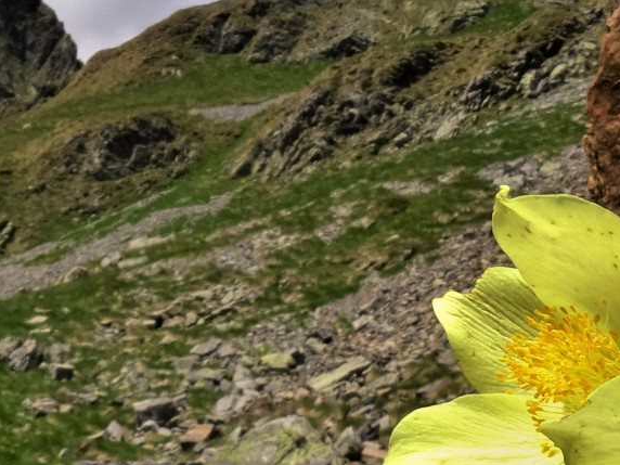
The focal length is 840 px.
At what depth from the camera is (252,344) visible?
676 inches

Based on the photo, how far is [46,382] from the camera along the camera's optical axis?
16.4 meters

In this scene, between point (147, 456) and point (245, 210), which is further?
point (245, 210)

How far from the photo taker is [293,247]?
22.2m

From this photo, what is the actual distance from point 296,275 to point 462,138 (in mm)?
10861

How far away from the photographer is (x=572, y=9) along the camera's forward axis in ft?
112

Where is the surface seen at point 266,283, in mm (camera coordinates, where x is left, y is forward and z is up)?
(1105, 20397, -1205)

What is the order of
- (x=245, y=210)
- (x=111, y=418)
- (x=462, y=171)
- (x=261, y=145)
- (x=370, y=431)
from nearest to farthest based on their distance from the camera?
(x=370, y=431) < (x=111, y=418) < (x=462, y=171) < (x=245, y=210) < (x=261, y=145)

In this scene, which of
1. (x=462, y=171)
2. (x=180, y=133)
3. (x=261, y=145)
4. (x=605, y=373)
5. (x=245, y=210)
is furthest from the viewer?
(x=180, y=133)

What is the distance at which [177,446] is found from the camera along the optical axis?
12827 millimetres

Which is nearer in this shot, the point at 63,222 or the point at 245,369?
the point at 245,369

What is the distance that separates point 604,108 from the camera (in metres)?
4.08

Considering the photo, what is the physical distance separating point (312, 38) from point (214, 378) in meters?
52.8

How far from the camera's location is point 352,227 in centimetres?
2246

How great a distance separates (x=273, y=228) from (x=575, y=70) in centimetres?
1259

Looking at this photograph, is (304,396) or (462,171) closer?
(304,396)

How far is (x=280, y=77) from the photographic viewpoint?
204 feet

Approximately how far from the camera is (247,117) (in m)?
51.9

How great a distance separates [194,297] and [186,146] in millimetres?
27360

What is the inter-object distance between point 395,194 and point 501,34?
21.1 m

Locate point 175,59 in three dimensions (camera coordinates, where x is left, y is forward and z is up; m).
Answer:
(10.98, 67.41, 14.18)

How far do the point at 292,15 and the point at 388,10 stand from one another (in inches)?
321

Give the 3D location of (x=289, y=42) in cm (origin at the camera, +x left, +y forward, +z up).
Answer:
(170, 6654, 1494)
